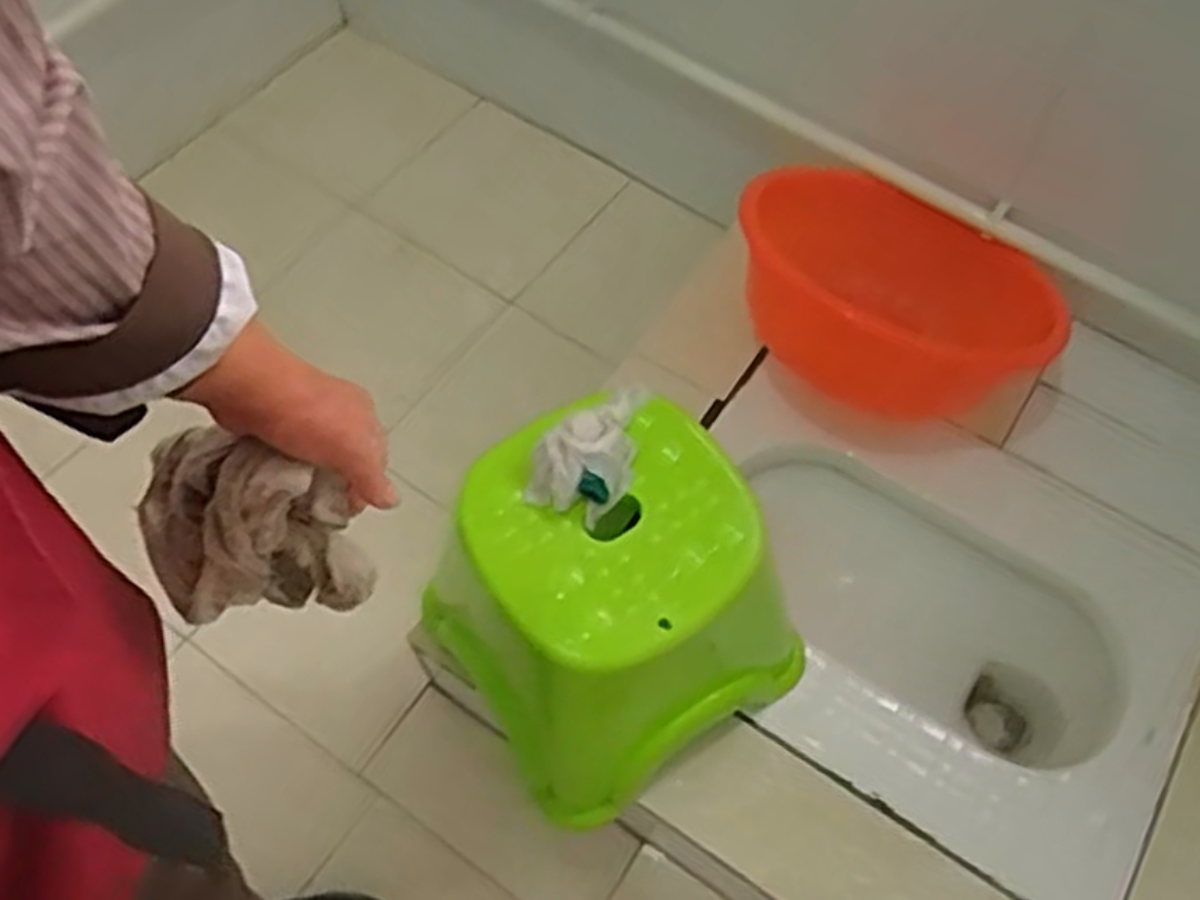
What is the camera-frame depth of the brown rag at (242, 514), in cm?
59.9
